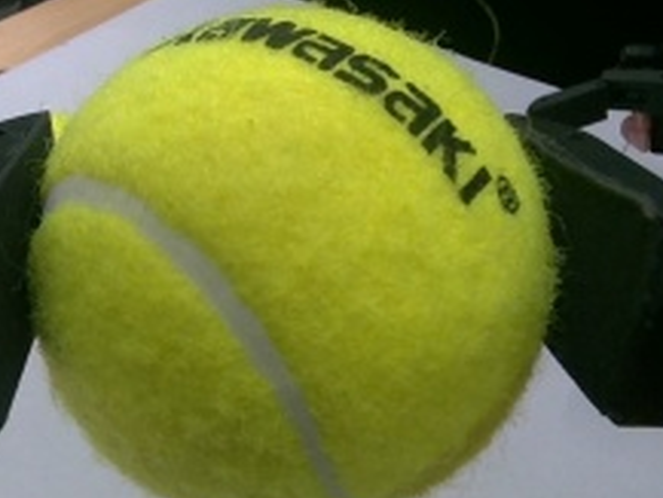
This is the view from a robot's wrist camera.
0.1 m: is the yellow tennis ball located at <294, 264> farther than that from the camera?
No

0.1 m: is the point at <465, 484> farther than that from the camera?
Yes

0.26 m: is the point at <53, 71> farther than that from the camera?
Yes

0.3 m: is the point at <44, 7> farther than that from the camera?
Yes

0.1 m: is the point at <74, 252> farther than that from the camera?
No

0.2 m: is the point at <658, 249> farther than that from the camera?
No

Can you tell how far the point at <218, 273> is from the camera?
Approximately 0.055 m

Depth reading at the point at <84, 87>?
Approximately 0.447 m

